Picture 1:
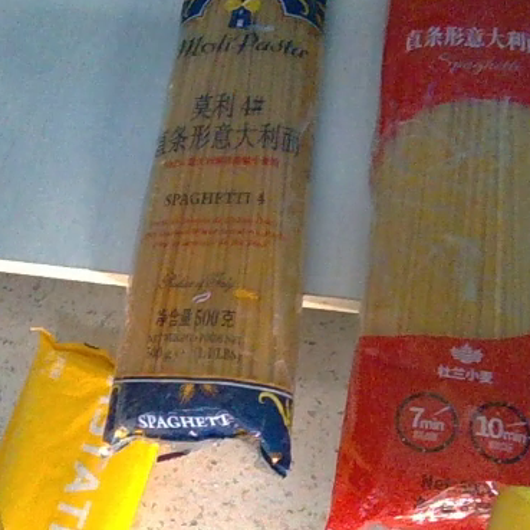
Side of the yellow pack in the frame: left.
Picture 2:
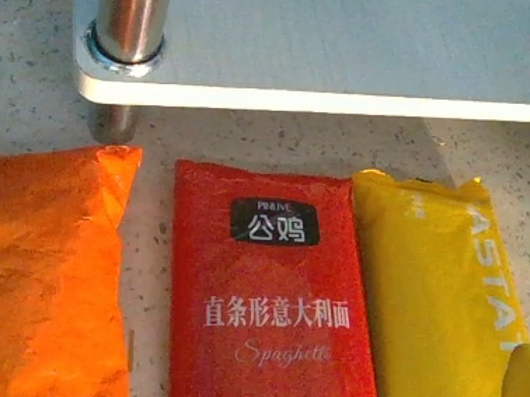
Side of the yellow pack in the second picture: right.
